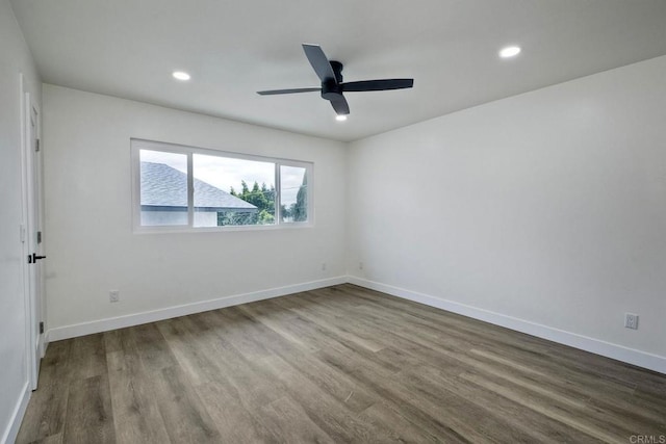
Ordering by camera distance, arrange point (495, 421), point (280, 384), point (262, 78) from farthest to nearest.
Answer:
1. point (262, 78)
2. point (280, 384)
3. point (495, 421)

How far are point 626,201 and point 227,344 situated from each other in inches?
152

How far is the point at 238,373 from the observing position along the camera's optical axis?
2.37 metres

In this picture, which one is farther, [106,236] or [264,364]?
[106,236]

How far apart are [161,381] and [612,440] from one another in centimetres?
297

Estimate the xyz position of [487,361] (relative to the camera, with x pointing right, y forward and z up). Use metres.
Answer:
(1.35, 2.56, -1.22)

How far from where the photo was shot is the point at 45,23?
1971mm

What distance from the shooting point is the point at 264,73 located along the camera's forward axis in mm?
2664

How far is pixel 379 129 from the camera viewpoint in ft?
14.7

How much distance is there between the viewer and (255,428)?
5.76 feet

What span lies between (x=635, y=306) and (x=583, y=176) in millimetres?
1209

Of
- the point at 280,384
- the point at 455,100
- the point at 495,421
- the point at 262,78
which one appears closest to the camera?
the point at 495,421

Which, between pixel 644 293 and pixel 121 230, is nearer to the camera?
pixel 644 293

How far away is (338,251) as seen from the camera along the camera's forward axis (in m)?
5.29

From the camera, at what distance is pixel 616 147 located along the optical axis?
259 centimetres

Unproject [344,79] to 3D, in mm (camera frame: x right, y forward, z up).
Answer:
(115, 2803, 1366)

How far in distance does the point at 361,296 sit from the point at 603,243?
2.89 meters

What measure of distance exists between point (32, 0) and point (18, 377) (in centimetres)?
228

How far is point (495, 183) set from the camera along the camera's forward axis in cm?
339

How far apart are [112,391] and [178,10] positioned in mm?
2654

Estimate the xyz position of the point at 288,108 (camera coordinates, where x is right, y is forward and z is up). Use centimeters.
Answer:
(-53, 352, 136)

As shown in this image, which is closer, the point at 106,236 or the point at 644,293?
the point at 644,293

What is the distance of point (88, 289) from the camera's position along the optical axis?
307cm
